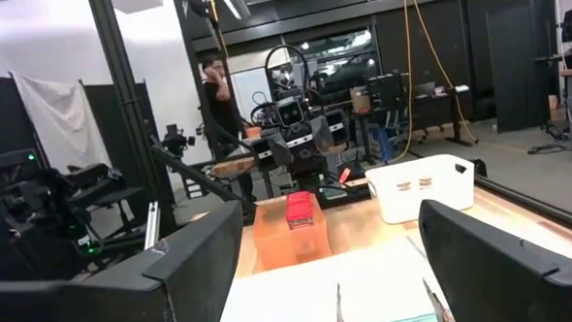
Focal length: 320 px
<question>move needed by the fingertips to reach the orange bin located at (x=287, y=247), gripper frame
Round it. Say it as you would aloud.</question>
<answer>Five centimetres left, twenty-six centimetres down, thirty-four centimetres forward.</answer>
